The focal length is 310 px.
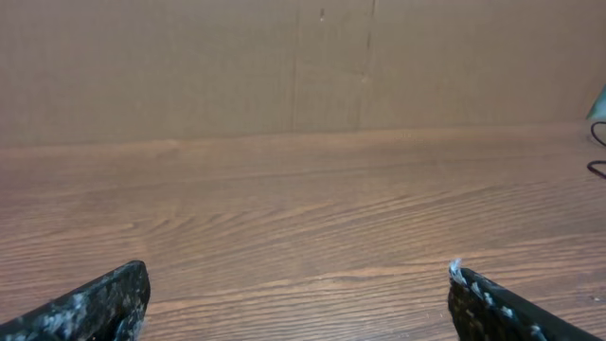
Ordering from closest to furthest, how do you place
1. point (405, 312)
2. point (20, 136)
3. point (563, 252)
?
1. point (405, 312)
2. point (563, 252)
3. point (20, 136)

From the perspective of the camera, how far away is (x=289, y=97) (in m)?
0.609

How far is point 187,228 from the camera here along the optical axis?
1.209ft

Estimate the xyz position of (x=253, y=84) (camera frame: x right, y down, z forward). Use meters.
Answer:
(-0.096, -0.163, 0.582)

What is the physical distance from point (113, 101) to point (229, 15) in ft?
0.834

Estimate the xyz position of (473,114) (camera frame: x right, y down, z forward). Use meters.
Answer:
(0.407, -0.136, 0.733)

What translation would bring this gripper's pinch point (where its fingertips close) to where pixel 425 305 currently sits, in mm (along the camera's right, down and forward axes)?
(116, 94, 195)

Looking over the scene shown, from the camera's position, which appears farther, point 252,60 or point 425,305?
point 252,60

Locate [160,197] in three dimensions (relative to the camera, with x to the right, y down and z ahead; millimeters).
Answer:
(-197, 36, 420)

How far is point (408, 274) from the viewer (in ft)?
1.058

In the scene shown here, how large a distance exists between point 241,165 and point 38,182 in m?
0.290

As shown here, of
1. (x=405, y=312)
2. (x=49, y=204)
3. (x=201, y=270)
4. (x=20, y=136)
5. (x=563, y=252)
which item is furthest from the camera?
(x=20, y=136)

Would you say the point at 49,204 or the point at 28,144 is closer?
the point at 49,204

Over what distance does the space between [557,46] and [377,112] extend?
0.448 m

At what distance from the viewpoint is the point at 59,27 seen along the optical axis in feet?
1.548

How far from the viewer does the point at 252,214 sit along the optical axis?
398 millimetres

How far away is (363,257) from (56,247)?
0.335m

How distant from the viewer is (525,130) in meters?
0.729

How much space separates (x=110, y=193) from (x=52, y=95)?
0.239m

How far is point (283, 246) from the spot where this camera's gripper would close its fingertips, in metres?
0.261

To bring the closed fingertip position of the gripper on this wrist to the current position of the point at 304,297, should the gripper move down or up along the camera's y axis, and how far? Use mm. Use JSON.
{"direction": "down", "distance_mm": 87}

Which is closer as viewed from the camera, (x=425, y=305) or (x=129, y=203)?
(x=425, y=305)

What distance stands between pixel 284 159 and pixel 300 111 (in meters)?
0.140

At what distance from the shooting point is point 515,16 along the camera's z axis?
63.9cm

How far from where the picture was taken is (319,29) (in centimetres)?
56.3

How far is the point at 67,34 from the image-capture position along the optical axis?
47.8cm

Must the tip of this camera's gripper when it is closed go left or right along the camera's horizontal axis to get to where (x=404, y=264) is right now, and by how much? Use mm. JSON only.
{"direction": "right", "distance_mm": 111}
